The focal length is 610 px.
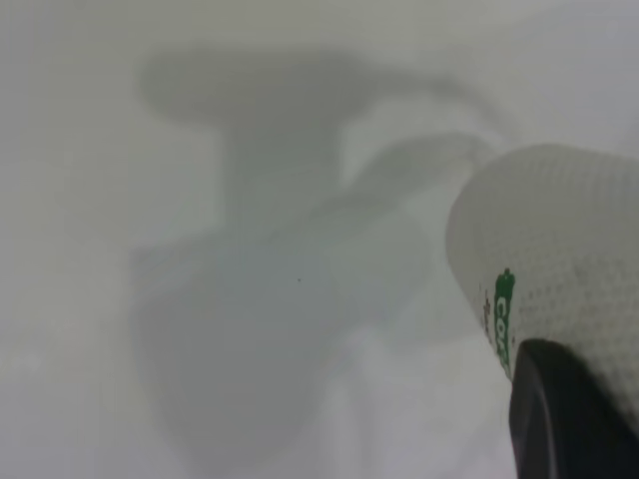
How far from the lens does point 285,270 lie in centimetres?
29.5

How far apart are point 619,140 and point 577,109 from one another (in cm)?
2.6

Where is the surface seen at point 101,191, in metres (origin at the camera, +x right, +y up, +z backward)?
(-0.103, 0.026, -0.282)

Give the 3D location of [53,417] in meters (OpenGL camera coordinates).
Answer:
(-0.132, -0.083, -0.298)

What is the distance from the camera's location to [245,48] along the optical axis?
0.908 ft

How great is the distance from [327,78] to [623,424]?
0.219m

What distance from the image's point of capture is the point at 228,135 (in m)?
0.283

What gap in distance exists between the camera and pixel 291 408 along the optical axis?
0.306 meters

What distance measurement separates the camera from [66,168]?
279 millimetres

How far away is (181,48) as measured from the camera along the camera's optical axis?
0.275 meters

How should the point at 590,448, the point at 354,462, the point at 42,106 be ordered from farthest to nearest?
the point at 354,462
the point at 42,106
the point at 590,448

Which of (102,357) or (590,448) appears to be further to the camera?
(102,357)

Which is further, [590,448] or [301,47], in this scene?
[301,47]

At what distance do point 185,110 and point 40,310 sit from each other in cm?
11.7

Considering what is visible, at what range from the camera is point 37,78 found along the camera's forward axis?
27.2 cm

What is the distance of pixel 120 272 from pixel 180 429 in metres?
0.083

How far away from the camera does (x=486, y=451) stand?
0.315 meters

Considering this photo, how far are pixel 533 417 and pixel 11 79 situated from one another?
26.4 centimetres

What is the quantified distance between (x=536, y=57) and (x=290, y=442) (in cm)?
22.0

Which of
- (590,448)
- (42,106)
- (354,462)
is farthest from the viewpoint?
(354,462)

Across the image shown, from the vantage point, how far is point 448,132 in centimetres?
28.7

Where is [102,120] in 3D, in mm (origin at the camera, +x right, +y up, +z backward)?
(-101, 57, -277)
